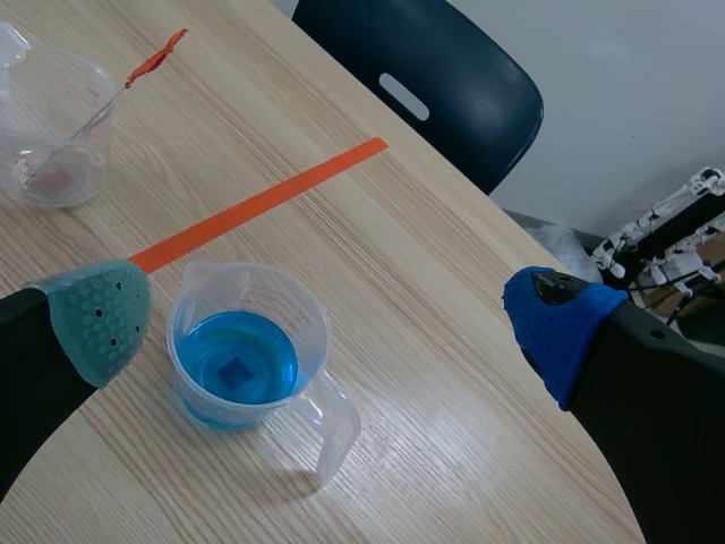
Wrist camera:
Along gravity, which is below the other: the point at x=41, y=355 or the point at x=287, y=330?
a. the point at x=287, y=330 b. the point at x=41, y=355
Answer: a
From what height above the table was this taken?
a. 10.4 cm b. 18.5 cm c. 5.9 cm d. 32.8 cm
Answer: d
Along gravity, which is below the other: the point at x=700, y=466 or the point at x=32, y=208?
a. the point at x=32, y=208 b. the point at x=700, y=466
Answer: a
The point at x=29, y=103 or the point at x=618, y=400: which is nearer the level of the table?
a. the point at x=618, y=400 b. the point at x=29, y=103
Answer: b
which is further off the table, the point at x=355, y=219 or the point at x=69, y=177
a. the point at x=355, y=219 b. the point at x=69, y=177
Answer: b
